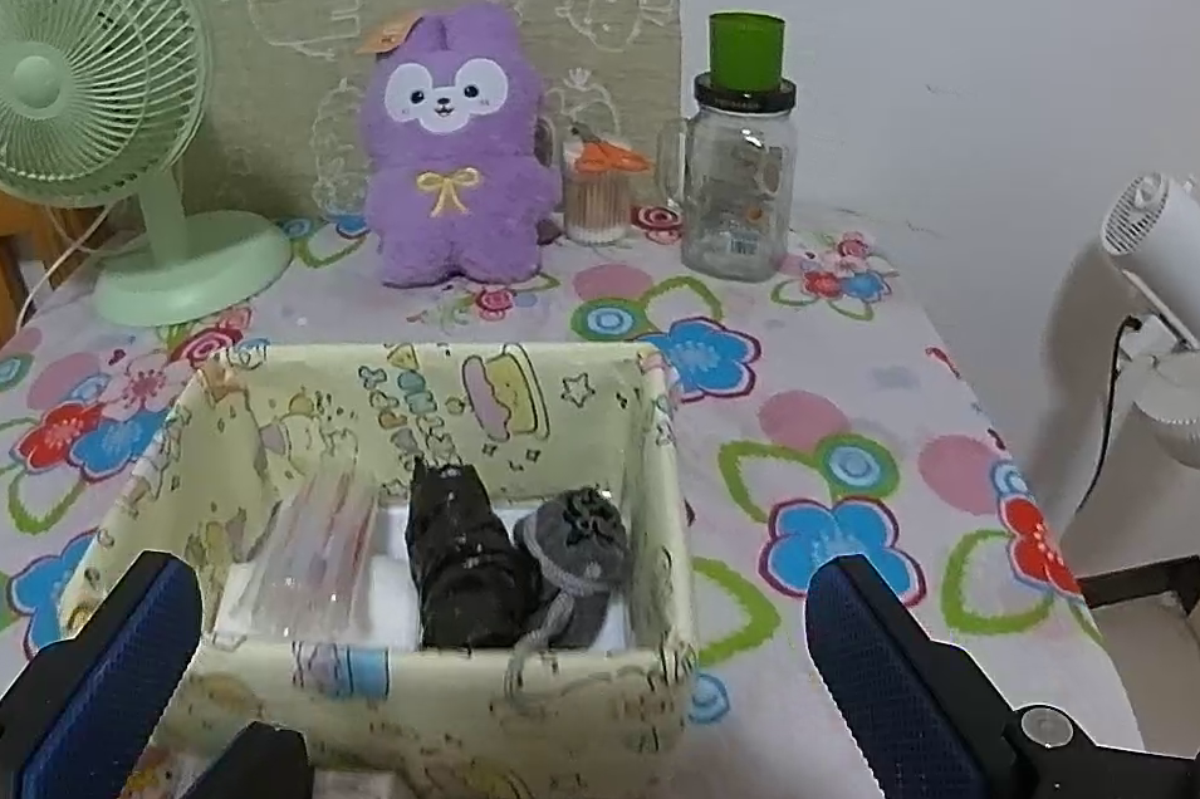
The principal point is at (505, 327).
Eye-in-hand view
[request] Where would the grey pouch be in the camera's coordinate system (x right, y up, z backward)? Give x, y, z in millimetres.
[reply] [28, -71, -271]
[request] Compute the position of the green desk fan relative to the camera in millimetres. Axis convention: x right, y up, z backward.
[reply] [-262, 144, -419]
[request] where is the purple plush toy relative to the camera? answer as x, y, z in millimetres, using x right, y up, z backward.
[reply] [-30, 126, -531]
